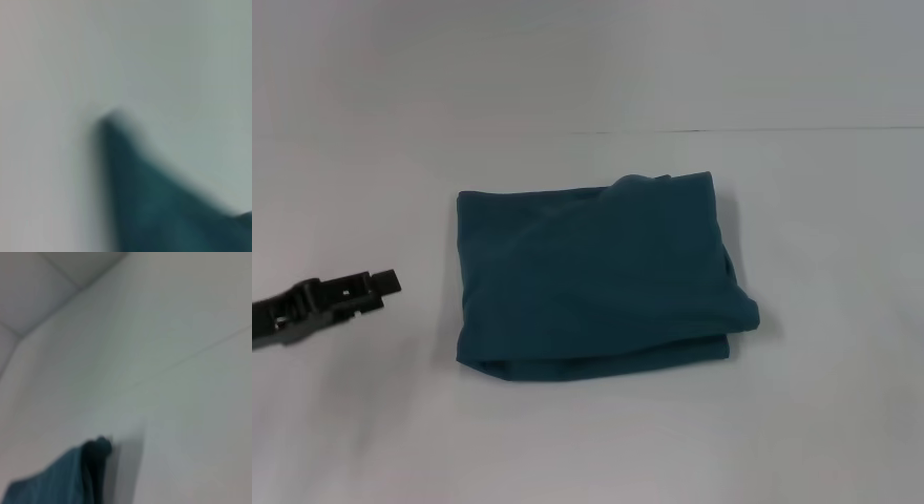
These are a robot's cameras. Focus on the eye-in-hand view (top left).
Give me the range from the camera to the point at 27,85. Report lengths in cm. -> 31.4
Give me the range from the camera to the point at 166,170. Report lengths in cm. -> 40.7
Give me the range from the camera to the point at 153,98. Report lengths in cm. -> 45.8
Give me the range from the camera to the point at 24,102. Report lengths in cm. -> 30.5
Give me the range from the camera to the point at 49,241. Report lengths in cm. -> 27.4
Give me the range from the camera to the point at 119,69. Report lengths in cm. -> 42.5
